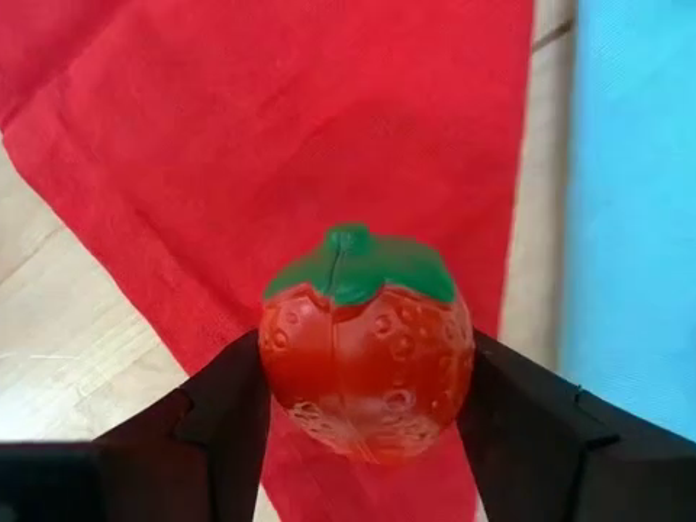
The camera is separated from the red toy strawberry by 3 inches.
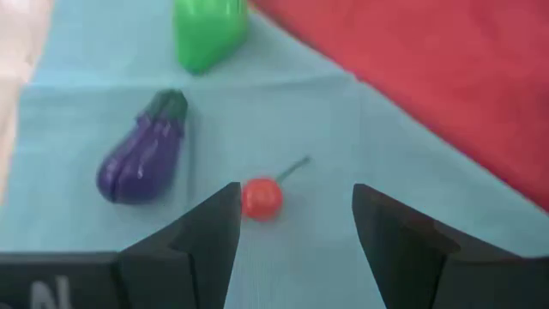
The camera is separated from the purple eggplant by 6 inches.
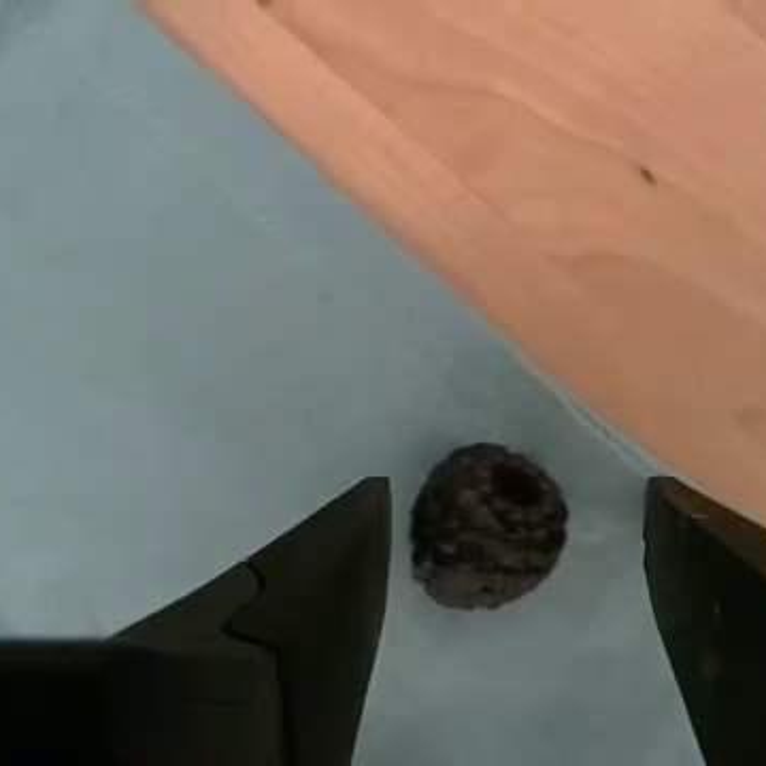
The camera is separated from the teal cloth at pixel [30, 320] by 5 inches.
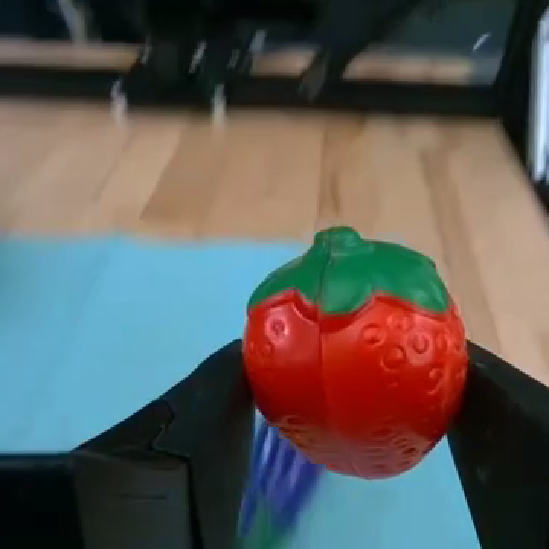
The camera is separated from the strawberry by 3 inches.
